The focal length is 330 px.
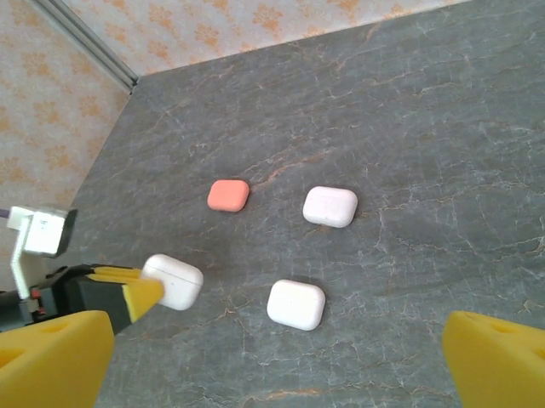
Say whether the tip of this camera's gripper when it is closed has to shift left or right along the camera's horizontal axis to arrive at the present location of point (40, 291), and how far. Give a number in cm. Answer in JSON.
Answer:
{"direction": "left", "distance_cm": 18.7}

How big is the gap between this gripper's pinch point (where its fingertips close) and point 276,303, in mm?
258

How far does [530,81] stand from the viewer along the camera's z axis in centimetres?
35.3

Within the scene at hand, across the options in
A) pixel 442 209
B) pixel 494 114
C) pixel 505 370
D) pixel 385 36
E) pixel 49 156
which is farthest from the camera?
pixel 49 156

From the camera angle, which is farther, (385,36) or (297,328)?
(385,36)

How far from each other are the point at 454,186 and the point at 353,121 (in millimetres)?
154

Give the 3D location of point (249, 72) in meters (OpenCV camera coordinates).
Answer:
(-0.046, -0.230, 0.592)

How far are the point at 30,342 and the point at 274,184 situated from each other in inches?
14.98

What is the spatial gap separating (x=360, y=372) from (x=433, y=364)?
6.1 cm

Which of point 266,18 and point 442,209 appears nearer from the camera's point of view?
point 442,209

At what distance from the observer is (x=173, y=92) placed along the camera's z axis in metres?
0.683

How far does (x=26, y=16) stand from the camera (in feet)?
2.156

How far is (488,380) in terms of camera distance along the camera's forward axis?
0.075m

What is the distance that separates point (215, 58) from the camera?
0.676 meters

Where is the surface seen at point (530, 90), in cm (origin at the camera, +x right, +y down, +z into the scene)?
(26.9, -11.7, 34.7)

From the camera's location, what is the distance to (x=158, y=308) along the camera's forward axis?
43.2cm

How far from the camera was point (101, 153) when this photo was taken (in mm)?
699

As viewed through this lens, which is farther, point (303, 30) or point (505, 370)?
point (303, 30)

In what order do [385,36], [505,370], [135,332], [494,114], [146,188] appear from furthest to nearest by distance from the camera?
[146,188] > [385,36] > [135,332] > [494,114] > [505,370]

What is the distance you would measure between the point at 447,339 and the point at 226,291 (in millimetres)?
332

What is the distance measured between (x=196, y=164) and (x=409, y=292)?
37.0 cm

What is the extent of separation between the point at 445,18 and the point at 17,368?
55.4cm

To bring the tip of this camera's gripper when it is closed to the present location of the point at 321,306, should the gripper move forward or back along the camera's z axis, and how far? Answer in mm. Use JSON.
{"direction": "forward", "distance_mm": 231}

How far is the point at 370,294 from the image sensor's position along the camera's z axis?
324 millimetres

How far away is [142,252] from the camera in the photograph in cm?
49.7

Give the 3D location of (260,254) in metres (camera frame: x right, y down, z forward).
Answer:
(-0.019, 0.064, 0.402)

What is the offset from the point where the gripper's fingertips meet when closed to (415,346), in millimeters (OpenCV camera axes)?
(121, 91, 193)
